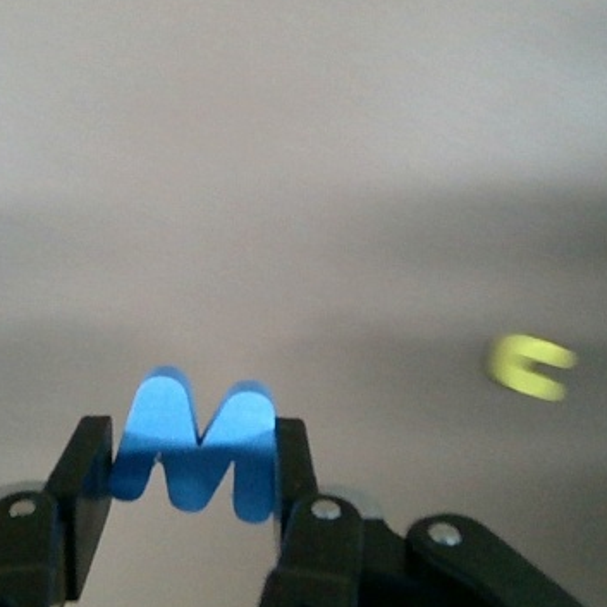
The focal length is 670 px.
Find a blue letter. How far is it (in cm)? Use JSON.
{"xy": [160, 434], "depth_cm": 14.1}
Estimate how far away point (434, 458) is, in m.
0.282
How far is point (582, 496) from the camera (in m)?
0.282
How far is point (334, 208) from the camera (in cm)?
27.5
